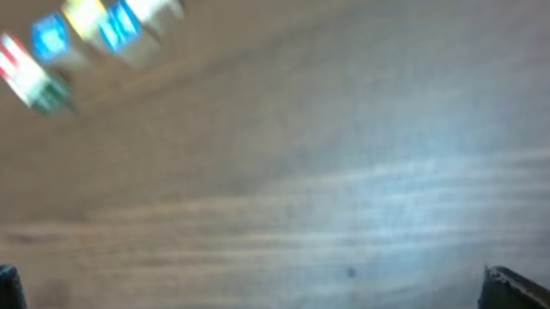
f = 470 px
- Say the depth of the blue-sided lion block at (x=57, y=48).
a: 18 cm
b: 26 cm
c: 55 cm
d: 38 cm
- d: 38 cm
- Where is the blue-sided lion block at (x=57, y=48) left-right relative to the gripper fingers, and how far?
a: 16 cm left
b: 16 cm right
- a: 16 cm left
